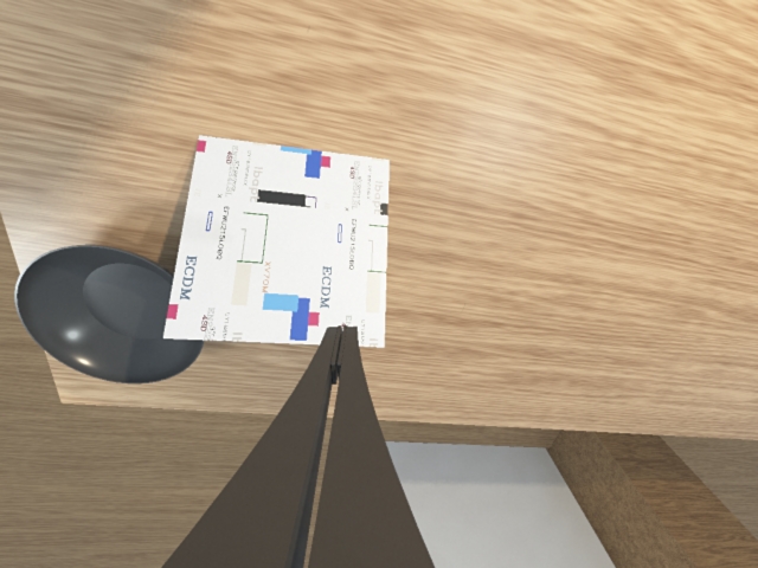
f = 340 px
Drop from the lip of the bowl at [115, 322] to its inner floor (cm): 3.0 centimeters
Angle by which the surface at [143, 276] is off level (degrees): 1°
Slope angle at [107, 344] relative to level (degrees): 39°
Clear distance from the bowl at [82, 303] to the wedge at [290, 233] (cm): 0.9 centimeters
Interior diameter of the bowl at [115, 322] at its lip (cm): 13.9 centimeters
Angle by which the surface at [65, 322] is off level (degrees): 42°
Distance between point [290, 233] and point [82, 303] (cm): 21.8 centimeters
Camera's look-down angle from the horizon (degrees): 60°
